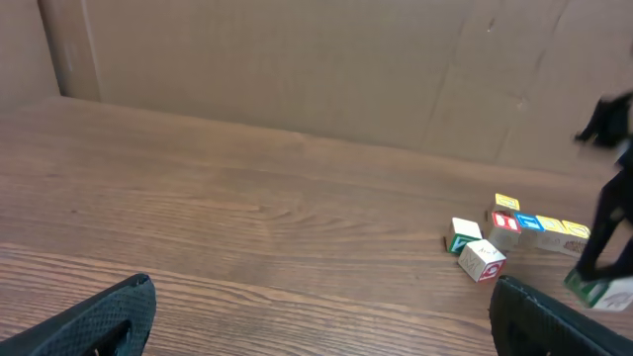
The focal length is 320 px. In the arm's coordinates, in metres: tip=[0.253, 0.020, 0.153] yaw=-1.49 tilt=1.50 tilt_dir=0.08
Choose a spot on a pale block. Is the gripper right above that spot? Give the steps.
Pale block: pixel (605, 296)
Spot straight below the gripper: below the image
Offset right in the image ≈ 0.248 m
Offset up in the image ≈ 0.109 m
Image right, in the arm's axes = (cos(yaw), sin(yaw)) = (cos(-1.49), sin(-1.49)) = (0.081, -0.997)
Image up, in the arm's axes = (-sin(yaw), cos(yaw)) = (0.997, 0.081)
Move = offset right * image right + offset up * image up = 0.248 * (0.081, -0.997) + 0.109 * (0.997, 0.081) = (0.129, -0.238) m
Goal = tip + move = (0.253, 0.020) + (0.129, -0.238) = (0.382, -0.218) m
Distance to move = sqrt(0.129^2 + (-0.238)^2) = 0.271 m
Lined up (within 0.02 m)? 0.271 >= 0.02, so no
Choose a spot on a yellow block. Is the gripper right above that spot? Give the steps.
Yellow block: pixel (579, 230)
Spot straight below the gripper: below the image
Offset right in the image ≈ 0.347 m
Offset up in the image ≈ 0.247 m
Image right, in the arm's axes = (cos(yaw), sin(yaw)) = (cos(-1.49), sin(-1.49)) = (0.081, -0.997)
Image up, in the arm's axes = (-sin(yaw), cos(yaw)) = (0.997, 0.081)
Move = offset right * image right + offset up * image up = 0.347 * (0.081, -0.997) + 0.247 * (0.997, 0.081) = (0.274, -0.326) m
Goal = tip + move = (0.253, 0.020) + (0.274, -0.326) = (0.527, -0.306) m
Distance to move = sqrt(0.274^2 + (-0.326)^2) = 0.426 m
Lined up (within 0.02 m)? 0.426 >= 0.02, so no
